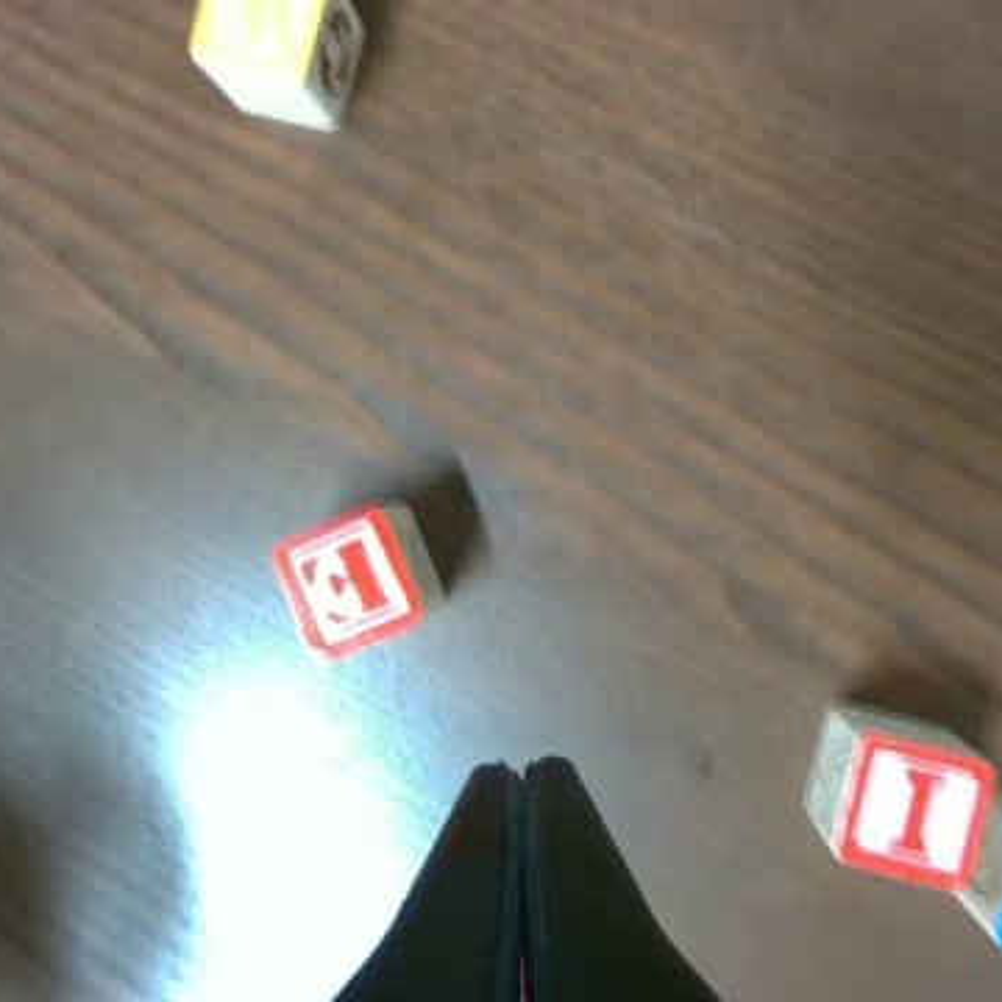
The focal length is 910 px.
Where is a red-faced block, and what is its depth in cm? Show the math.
Position in the image: (354, 569)
Opposite edges: (334, 519), (383, 640)
Size in the image = sqrt((383 - 334)**2 + (640 - 519)**2) = 131 px
Actual size ~ 3.1 cm
Distance from the camera = focal length * actual size / size in the image = 910 * 3.1 / 131 = 21.5 cm
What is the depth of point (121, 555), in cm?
25.5
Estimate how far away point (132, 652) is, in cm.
25.4
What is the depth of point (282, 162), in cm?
24.9
